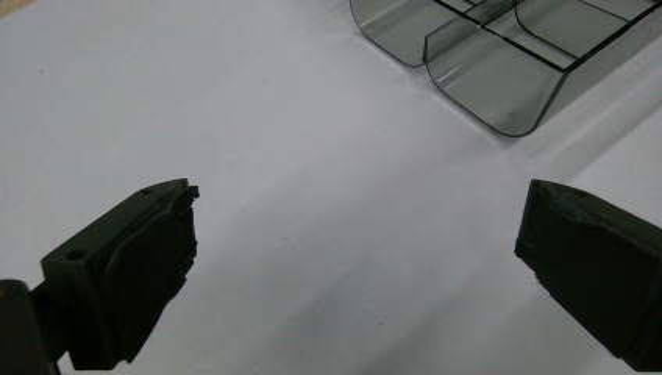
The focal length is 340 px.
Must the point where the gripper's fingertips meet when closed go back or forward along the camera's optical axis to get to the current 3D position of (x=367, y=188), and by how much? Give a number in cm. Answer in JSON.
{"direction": "forward", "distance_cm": 3.9}

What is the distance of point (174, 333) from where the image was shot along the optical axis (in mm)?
134

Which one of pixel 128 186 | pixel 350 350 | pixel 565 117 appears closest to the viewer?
pixel 350 350

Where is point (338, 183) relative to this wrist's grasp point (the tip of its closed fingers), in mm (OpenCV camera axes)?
(-7, -4, 43)

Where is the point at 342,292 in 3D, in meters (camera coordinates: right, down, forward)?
(0.004, 0.041, 0.131)

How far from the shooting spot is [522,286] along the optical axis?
0.400ft

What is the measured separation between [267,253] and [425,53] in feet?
0.389

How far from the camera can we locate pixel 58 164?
7.42 inches

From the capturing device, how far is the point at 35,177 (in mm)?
187

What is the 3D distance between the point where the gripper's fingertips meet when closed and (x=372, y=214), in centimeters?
3.5

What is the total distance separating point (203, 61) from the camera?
0.692ft

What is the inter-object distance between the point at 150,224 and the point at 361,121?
11.9cm

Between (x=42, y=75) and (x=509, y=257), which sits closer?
(x=509, y=257)

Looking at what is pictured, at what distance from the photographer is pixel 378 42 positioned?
0.622 ft

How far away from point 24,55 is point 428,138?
0.293 meters

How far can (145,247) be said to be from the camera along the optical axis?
6.9 centimetres

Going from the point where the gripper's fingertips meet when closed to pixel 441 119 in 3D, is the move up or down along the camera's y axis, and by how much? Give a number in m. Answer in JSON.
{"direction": "up", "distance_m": 0.035}

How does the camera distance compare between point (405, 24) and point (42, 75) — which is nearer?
point (405, 24)

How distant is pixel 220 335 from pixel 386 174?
0.095 meters

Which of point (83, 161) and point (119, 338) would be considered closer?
point (119, 338)

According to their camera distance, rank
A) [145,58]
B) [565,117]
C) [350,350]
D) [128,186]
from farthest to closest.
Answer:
[145,58] → [128,186] → [565,117] → [350,350]

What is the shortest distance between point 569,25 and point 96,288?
22.5 cm

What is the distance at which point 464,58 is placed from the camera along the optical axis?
0.140 metres

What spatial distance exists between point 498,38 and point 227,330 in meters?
0.147

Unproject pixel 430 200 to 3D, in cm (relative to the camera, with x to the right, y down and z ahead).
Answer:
(4.2, 0.6, 14.3)

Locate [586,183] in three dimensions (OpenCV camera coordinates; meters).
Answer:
(0.103, -0.002, 0.136)

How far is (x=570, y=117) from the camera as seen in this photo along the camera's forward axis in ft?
0.495
